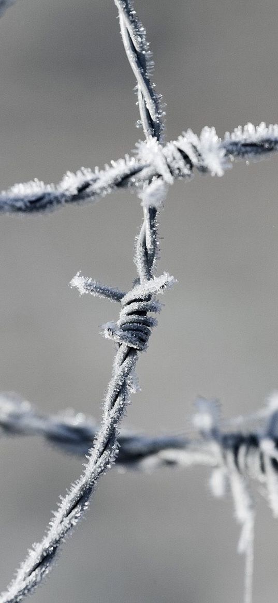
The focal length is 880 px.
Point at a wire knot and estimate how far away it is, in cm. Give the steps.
Location: (138, 313)
Edge pixels: (119, 343), (164, 273)
Span in pixels = √((164 − 119)² + (343 − 273)²) = 83 px
Real span ≈ 2.5 cm
Distance from the camera = focal length × real span / span in pixels = 880 × 2.5 / 83 = 26.5 cm
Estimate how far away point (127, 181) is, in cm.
26.0
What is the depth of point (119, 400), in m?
0.267
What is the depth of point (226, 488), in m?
0.341
